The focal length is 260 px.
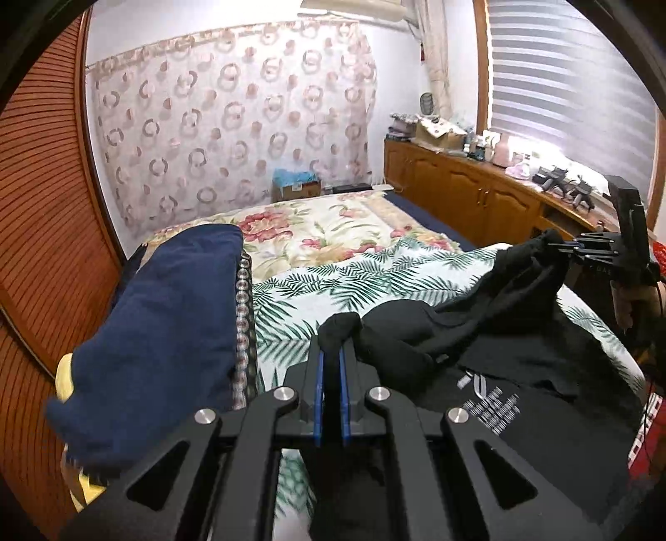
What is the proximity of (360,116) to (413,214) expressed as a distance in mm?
1132

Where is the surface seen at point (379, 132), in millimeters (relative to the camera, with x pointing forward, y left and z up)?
(1945, -419, 1242)

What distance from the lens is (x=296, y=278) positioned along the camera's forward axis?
775 millimetres

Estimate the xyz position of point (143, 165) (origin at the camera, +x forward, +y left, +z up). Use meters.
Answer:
(1.354, 1.362, 0.807)

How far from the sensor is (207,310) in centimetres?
19.3

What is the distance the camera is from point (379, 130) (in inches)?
76.04

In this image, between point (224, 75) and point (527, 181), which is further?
point (224, 75)

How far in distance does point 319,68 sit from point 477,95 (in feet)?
3.969

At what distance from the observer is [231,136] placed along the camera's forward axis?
155.3 cm

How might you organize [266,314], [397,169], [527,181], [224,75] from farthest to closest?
[397,169] > [224,75] > [527,181] > [266,314]

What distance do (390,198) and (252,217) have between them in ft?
2.563

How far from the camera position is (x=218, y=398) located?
0.142 meters

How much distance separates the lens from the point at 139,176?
1.384 meters

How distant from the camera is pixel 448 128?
4.846 ft

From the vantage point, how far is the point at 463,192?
4.653 ft

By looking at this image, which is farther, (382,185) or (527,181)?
(382,185)

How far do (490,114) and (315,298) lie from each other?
6.601 ft

